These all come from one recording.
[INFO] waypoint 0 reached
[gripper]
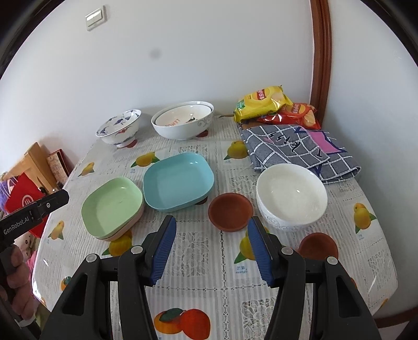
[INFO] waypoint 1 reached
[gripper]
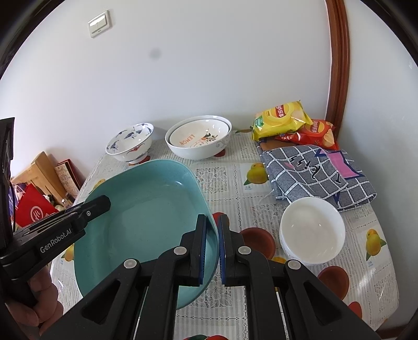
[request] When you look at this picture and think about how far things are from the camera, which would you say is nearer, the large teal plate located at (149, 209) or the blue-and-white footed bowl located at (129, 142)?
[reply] the large teal plate
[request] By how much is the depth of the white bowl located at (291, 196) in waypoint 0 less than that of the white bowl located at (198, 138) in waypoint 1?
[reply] 25.6 centimetres
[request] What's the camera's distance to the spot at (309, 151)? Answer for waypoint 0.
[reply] about 33.1 centimetres
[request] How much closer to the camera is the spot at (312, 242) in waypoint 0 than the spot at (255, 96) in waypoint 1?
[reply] 29.0 centimetres
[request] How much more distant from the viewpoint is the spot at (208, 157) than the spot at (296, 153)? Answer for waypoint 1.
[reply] about 9.6 centimetres
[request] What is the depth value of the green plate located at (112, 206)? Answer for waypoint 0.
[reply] about 30.2 centimetres
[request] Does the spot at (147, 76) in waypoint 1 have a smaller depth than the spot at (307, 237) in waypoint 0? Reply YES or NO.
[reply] NO
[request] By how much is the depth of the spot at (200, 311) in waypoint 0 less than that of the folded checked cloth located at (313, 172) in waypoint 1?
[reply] 15.5 centimetres
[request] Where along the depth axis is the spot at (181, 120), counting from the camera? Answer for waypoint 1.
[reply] about 54.3 centimetres
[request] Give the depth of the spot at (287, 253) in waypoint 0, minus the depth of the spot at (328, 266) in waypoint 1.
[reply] -13.1 centimetres
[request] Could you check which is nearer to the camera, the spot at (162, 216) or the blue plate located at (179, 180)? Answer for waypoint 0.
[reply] the spot at (162, 216)
